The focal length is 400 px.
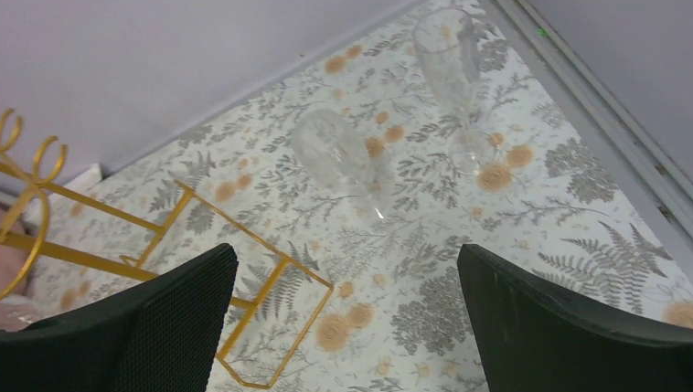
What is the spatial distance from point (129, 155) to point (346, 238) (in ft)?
1.835

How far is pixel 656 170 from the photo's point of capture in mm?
430

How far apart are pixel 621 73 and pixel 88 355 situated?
581mm

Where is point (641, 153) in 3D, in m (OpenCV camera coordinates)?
(0.333, -0.048, 0.441)

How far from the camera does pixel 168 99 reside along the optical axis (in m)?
0.744

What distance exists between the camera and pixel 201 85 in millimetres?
738

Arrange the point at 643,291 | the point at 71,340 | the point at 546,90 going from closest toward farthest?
the point at 71,340
the point at 643,291
the point at 546,90

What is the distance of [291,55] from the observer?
0.736m

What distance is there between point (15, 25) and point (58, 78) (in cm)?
9.5

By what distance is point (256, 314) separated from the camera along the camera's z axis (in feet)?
1.769

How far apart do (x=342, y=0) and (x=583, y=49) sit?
0.381 metres

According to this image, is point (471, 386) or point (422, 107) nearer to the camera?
point (471, 386)

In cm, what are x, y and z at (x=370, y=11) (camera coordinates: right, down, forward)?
(4.3, -32.6, 70.4)

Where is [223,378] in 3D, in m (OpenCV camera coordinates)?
(-0.163, 0.242, 0.516)

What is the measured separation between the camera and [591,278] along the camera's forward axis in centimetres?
40.3

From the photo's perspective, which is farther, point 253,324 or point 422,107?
point 422,107

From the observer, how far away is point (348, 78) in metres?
0.670

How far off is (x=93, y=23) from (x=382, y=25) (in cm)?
45.7

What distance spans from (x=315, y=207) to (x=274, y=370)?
0.225 meters

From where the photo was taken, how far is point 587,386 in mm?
70

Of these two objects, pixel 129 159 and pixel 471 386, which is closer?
pixel 471 386

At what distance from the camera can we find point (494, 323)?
0.378 feet

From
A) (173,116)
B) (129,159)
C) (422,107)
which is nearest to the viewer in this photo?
(422,107)
